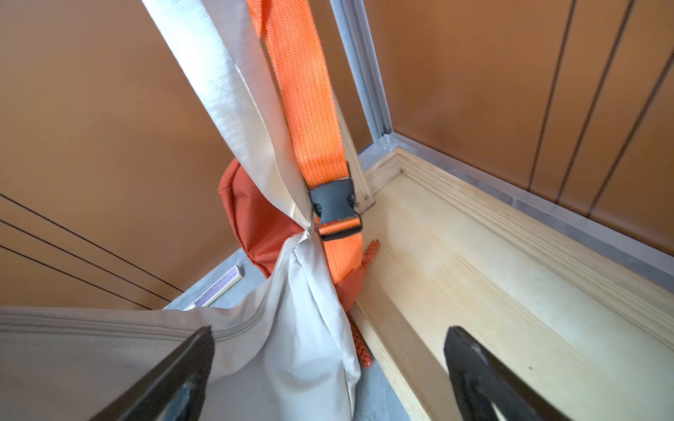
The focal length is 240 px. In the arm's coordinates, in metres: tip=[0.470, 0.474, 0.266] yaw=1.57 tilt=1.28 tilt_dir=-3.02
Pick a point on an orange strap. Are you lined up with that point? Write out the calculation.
Orange strap: pixel (282, 18)
Where the gripper would land if lowered straight down: (406, 409)
Offset right in the image ≈ -0.003 m
Offset up in the image ≈ 0.160 m
Image right, in the arm's axes = (cos(yaw), sin(yaw)) = (cos(1.57), sin(1.57)) = (0.001, 1.000)
Image up, in the arm's axes = (-sin(yaw), cos(yaw)) = (-1.000, 0.001)
Move = offset right * image right + offset up * image up = -0.003 * (0.001, 1.000) + 0.160 * (-1.000, 0.001) = (-0.160, -0.003) m
Goal = tip + move = (0.470, 0.474) + (-0.160, -0.003) = (0.310, 0.471) m
Distance to move = sqrt((-0.160)^2 + (-0.003)^2) = 0.160 m
Lined up (within 0.02 m)? 0.160 >= 0.02, so no
